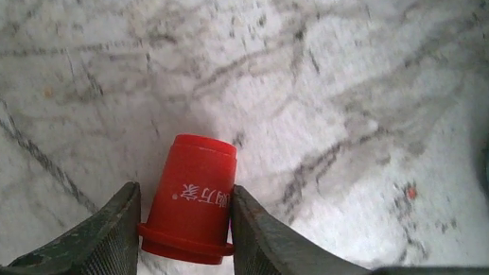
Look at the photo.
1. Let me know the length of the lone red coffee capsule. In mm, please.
Maybe 44 millimetres.
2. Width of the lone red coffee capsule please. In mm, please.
It's about 27 millimetres across.
